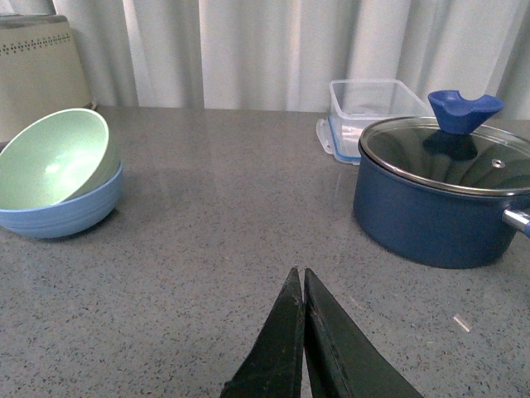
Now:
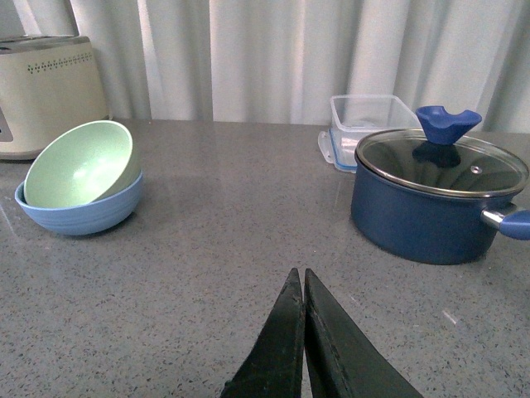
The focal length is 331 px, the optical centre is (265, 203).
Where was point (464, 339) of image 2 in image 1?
[485, 358]
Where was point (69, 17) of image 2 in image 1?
out of view
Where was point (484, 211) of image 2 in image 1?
[506, 211]
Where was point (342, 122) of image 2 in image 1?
[342, 109]
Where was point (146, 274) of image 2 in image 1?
[126, 282]
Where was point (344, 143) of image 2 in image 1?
[344, 132]
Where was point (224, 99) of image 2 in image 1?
[215, 84]
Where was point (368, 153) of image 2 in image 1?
[373, 144]
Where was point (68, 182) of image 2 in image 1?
[40, 178]
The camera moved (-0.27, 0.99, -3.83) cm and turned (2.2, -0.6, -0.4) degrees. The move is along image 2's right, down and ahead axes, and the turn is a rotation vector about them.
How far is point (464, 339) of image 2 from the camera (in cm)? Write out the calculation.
Same point in image 1: (485, 358)
Lens distortion: small
Corrected for the turn = (485, 358) rotated by (-2.2, 0.6, 0.4) degrees = (493, 377)
Parallax in y = 377 − 339 = 38 px
Pixels from centre = 377 − 203 = 174 px
Depth = (focal length × move down − pixels from centre × move ahead) / parallax = (331 × 0.99 − 174 × (-3.83)) / 38 = (327.69 − (-666.42)) / 38 = 994.11 / 38 = 26.2 cm
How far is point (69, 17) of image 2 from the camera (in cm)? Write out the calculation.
Same point in image 1: out of view, so can't triangulate
Depth by eye ≈ 68.9 cm
